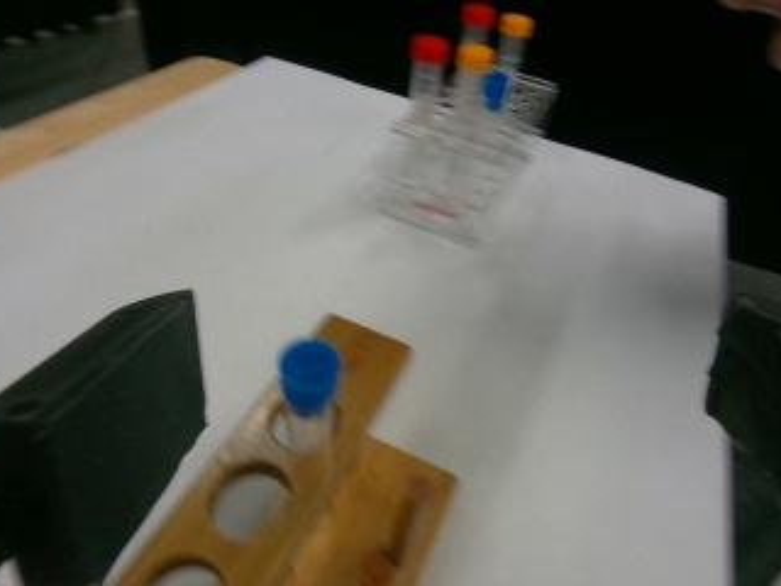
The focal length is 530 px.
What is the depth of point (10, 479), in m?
0.055
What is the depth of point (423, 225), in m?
0.395
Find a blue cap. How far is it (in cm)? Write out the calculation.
Location: (308, 360)
Endpoints: (309, 338), (309, 413)
Size in pixels = 413 - 338 = 75 px
Physical size ≈ 2.0 cm
Depth = focal length × physical size / size in pixels = 530 × 2.0 / 75 = 14.1 cm
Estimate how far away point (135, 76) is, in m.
1.911
